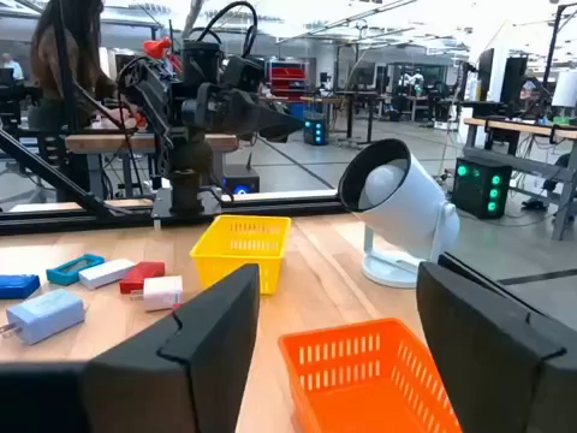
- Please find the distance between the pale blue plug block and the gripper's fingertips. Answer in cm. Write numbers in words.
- forty centimetres
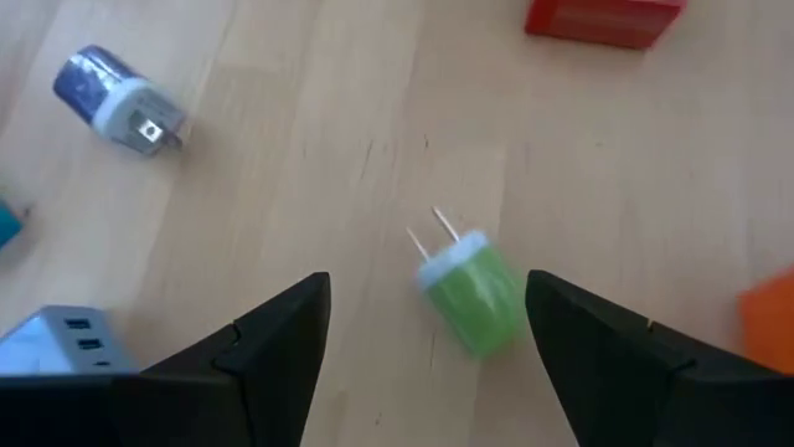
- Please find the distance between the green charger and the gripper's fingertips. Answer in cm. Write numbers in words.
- two centimetres
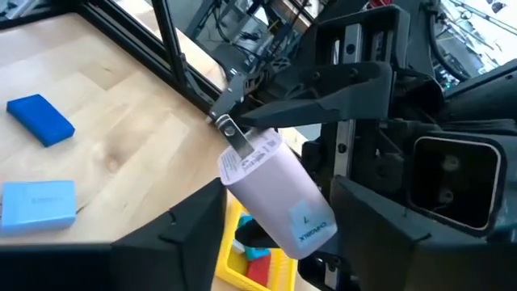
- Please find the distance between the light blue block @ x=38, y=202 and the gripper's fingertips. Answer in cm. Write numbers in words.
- twenty-seven centimetres
